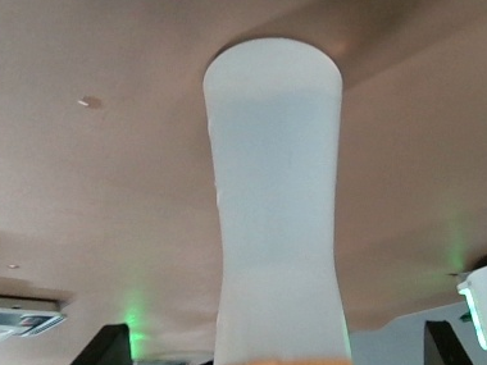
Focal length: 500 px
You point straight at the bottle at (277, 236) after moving zero centimetres to the left and two centimetres up.
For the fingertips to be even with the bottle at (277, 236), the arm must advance three centimetres.
